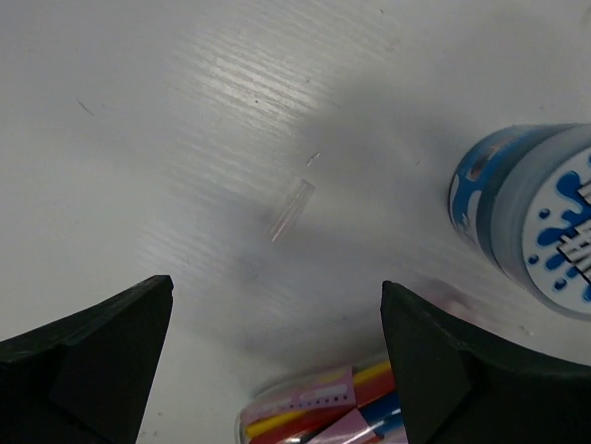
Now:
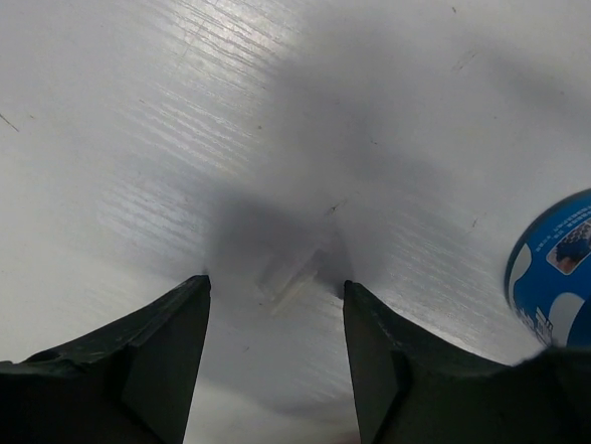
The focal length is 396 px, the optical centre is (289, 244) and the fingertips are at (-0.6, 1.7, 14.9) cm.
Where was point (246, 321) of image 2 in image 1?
[255, 251]
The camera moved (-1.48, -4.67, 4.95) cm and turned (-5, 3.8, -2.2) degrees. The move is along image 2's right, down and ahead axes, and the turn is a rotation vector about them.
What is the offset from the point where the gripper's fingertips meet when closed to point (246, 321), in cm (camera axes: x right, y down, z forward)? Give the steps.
In image 1: (255, 251)
Lens distortion: small
Corrected for the turn = (255, 251) rotated by (5, -3.8, 2.2) degrees = (229, 214)
Shift in y = 214 - 321 = -107 px
Pixels from centre = 214 - 244 = -30 px
Depth = (focal length * move down - pixels from centre * move ahead) / shift = (396 * (-4.67) - (-30) * 4.95) / (-107) = (-1849.32 - (-148.5)) / (-107) = -1700.82 / (-107) = 15.9 cm
Right of the camera = (x - centre x) * depth / focal length = (246 - 289) * 15.9 / 396 = -1.7 cm
Down from the camera = (y - centre y) * depth / focal length = (321 - 244) * 15.9 / 396 = 3.1 cm
From the fingertips = (right, down, depth) - fingertips = (-1.7, 3.1, 15.9) - (-0.6, 1.7, 14.9) = (-1.1, 1.4, 1.0) cm
If I closed now, would that point be between the fingertips? maybe
